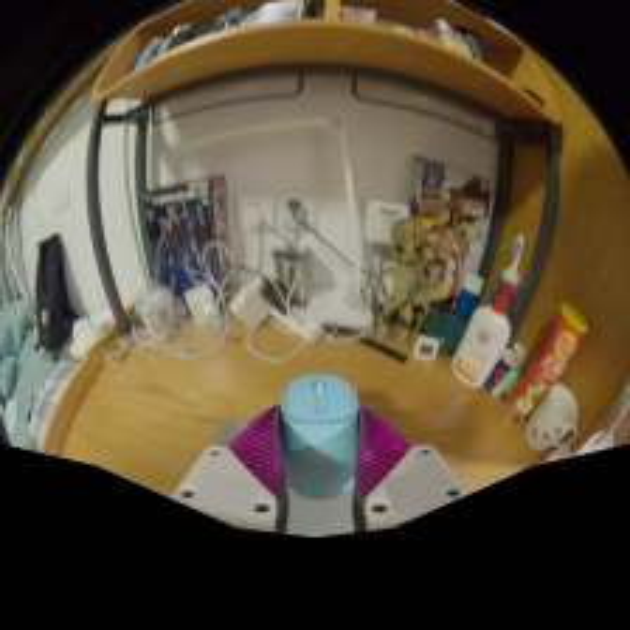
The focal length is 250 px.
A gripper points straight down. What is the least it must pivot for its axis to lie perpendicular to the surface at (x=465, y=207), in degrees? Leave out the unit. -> 90
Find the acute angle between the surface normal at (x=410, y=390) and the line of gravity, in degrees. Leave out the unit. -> 0
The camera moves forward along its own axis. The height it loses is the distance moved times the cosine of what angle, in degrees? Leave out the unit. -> 56
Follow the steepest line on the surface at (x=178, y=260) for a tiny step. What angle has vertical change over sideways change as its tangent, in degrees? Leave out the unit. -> 89
